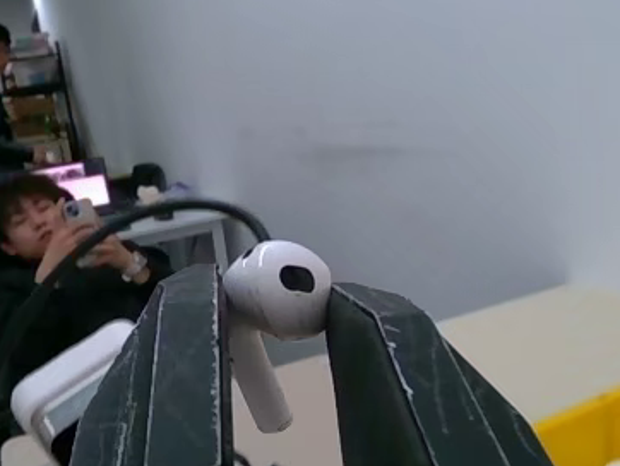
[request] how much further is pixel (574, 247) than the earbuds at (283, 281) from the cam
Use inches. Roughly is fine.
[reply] approximately 33 inches
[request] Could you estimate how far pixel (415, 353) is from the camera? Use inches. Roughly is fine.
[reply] approximately 3 inches
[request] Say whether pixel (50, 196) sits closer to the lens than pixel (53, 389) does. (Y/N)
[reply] N
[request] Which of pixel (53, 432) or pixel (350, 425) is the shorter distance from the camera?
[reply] pixel (350, 425)
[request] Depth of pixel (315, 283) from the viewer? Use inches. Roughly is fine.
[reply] approximately 4 inches
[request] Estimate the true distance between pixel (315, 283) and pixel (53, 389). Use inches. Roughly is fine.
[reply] approximately 6 inches
